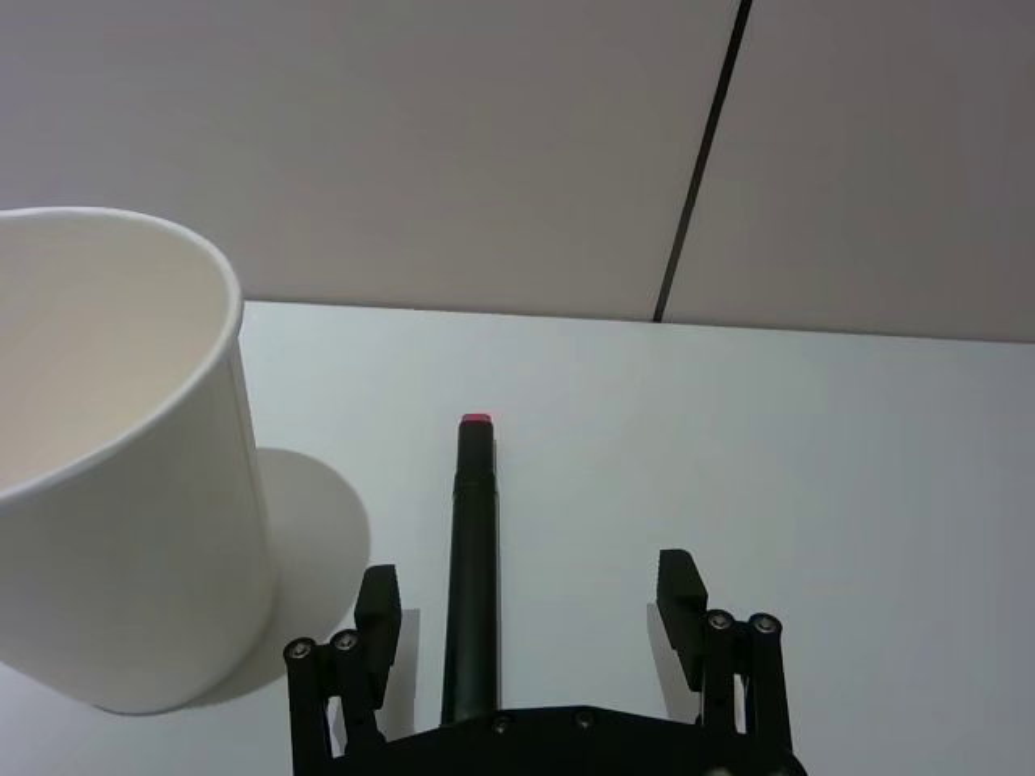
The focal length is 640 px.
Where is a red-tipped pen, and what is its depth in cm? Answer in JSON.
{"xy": [471, 584], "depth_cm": 19.8}
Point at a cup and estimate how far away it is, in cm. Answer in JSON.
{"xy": [114, 487], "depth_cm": 11.2}
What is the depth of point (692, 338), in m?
0.316
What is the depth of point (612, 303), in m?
0.315
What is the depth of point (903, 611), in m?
0.219
